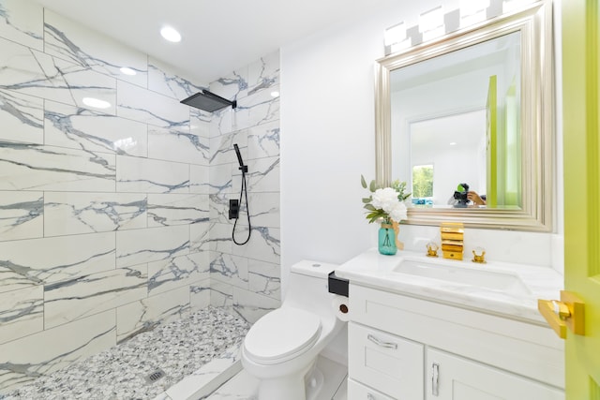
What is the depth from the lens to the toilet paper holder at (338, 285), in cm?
116.6
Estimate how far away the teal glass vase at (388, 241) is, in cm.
132.5
